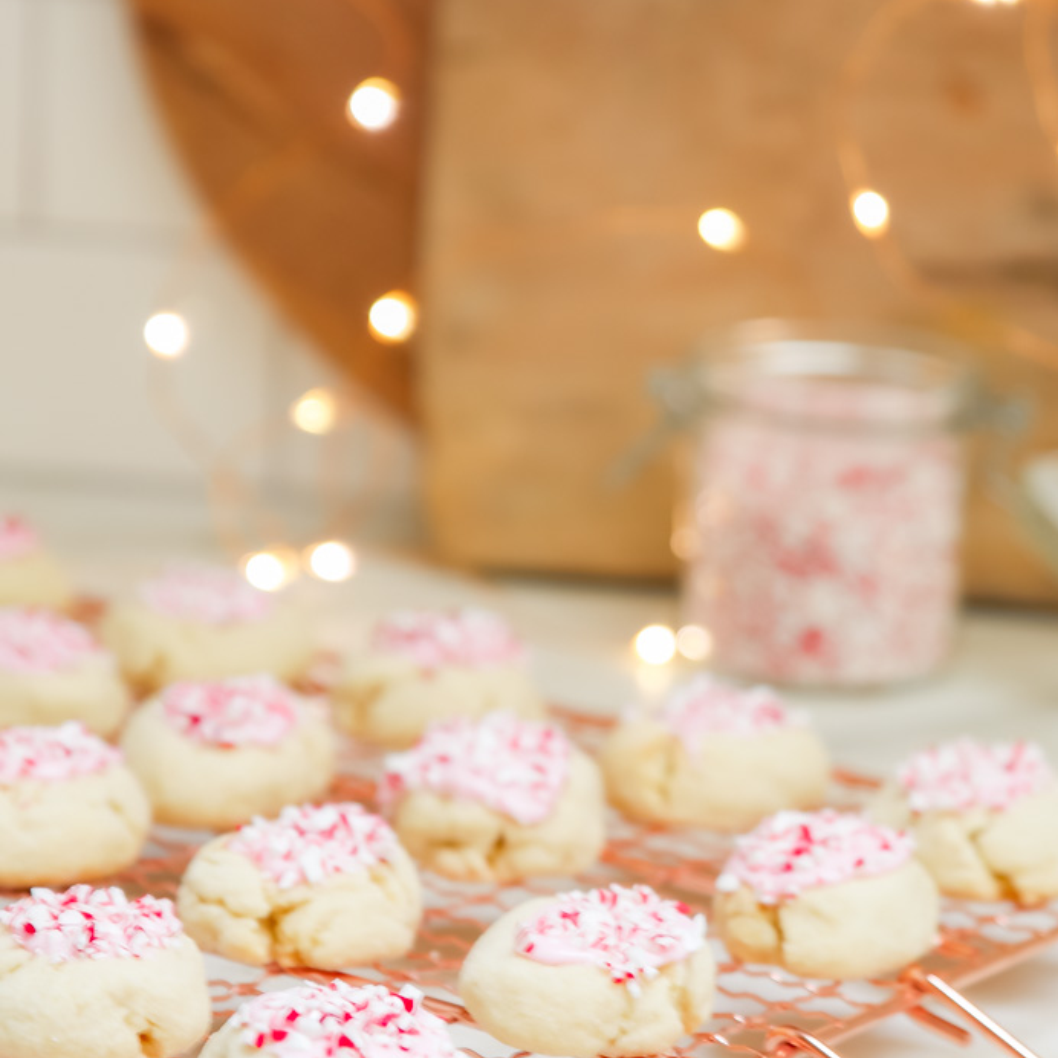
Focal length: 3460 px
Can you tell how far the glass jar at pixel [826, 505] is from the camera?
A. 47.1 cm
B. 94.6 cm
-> B. 94.6 cm
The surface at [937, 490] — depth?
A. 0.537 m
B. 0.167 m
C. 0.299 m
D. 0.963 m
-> D. 0.963 m
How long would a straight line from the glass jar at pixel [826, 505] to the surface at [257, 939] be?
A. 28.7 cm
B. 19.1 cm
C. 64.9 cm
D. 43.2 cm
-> A. 28.7 cm
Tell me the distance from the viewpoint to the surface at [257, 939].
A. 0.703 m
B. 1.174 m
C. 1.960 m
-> A. 0.703 m
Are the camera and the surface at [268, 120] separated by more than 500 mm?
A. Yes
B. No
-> A. Yes
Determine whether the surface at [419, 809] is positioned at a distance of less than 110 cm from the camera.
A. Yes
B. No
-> A. Yes
